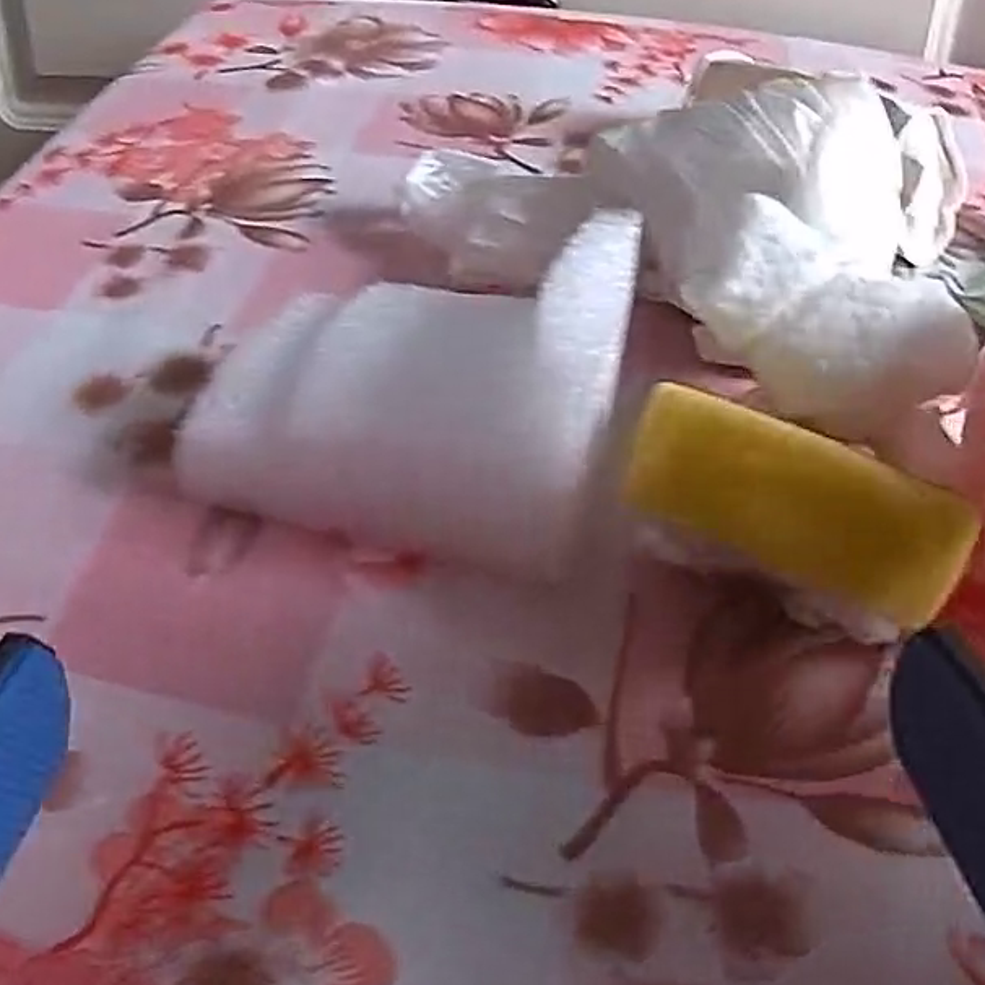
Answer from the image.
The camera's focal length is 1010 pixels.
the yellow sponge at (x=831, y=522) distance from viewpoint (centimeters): 16.9
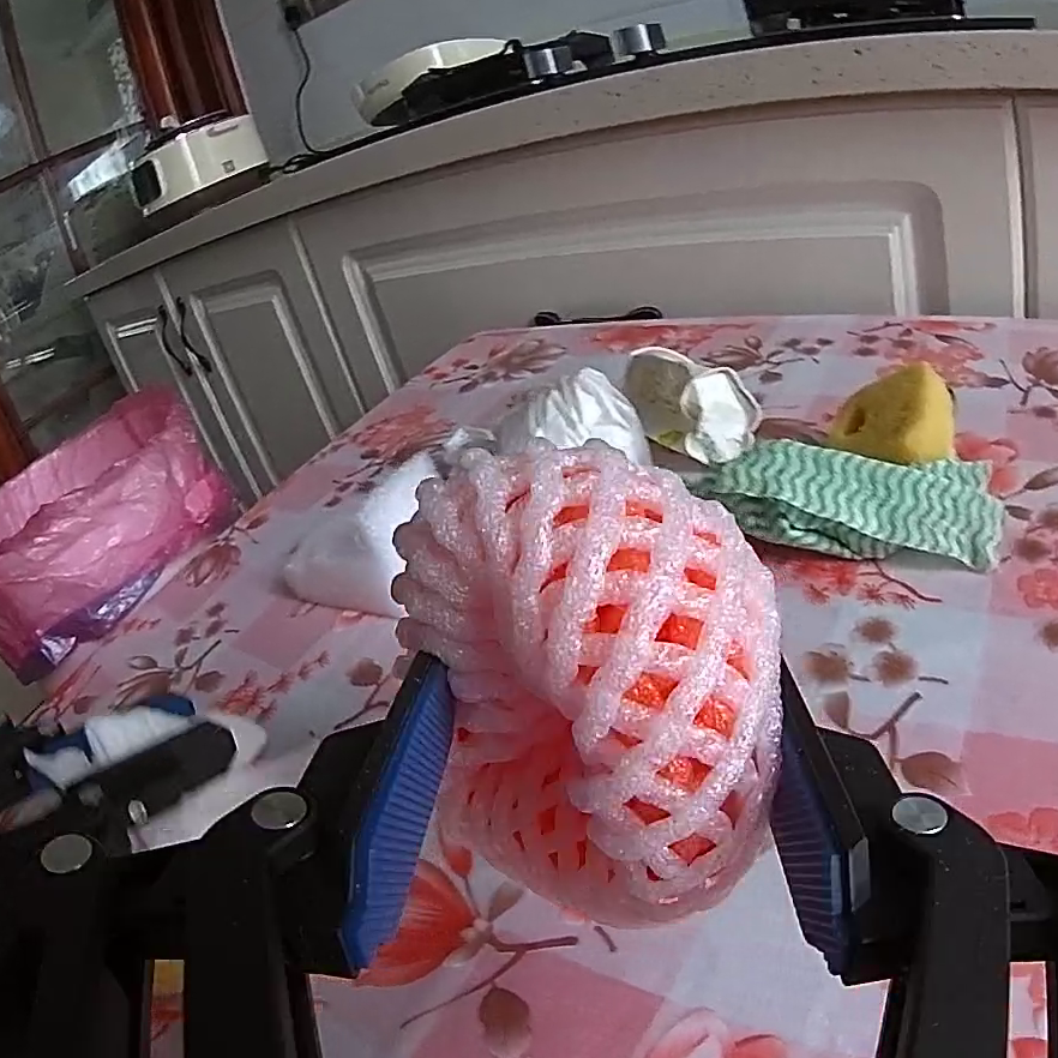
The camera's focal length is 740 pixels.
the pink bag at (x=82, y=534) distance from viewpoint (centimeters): 37.9
